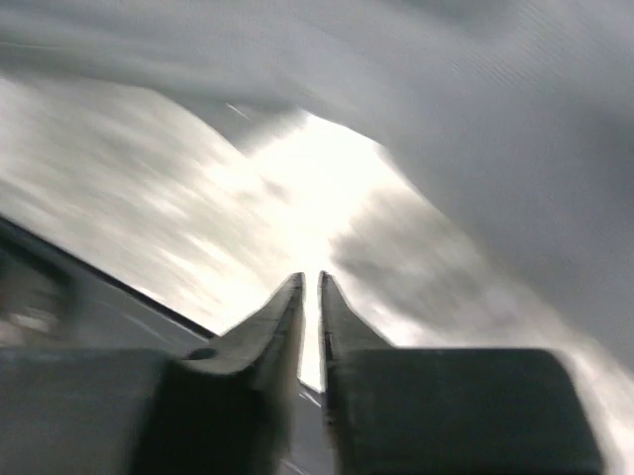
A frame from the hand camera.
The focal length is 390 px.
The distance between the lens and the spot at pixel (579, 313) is 14.3 centimetres.
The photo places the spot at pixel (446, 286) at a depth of 15.6 centimetres.
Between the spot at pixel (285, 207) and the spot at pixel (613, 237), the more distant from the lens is the spot at pixel (285, 207).
